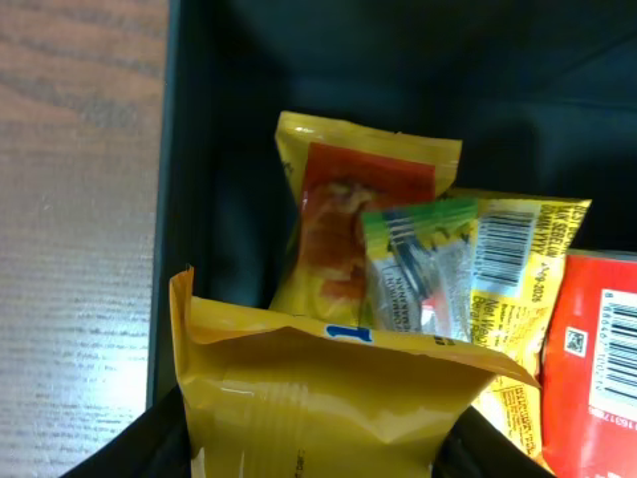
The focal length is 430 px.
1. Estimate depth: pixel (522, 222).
136mm
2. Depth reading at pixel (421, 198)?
142mm
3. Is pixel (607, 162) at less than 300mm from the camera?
Yes
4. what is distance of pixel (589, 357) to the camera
132mm
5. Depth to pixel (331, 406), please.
65mm
